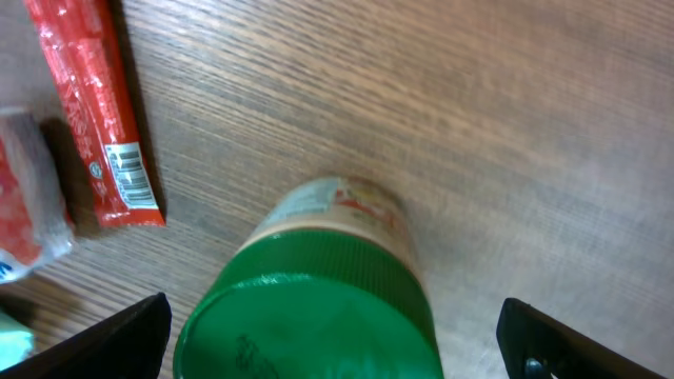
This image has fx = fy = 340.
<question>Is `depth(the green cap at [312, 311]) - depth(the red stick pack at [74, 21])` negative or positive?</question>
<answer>Negative</answer>
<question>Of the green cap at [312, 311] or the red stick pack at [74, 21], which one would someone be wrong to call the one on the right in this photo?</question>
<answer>The red stick pack</answer>
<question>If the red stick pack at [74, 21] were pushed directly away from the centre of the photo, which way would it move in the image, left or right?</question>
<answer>Left</answer>
